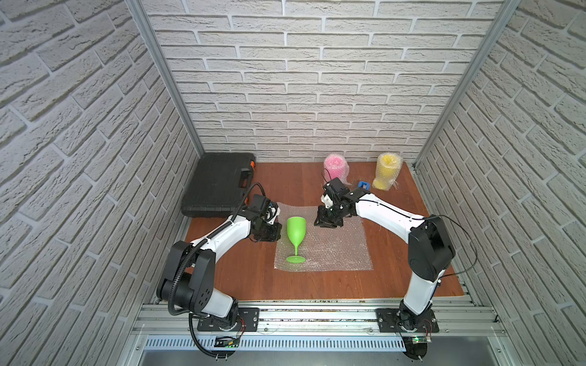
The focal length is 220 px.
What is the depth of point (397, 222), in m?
0.538
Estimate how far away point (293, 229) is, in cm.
90.5
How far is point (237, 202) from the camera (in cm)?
97.9
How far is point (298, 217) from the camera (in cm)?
92.3
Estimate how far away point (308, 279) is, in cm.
84.7
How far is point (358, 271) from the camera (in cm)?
86.6
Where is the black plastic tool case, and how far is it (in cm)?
(218, 186), 103.0 cm
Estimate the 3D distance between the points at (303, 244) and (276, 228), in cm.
18.7
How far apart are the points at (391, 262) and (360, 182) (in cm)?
38.7
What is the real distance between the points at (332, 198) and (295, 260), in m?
0.303
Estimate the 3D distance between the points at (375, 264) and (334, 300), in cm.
21.5
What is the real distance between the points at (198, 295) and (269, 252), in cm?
48.7
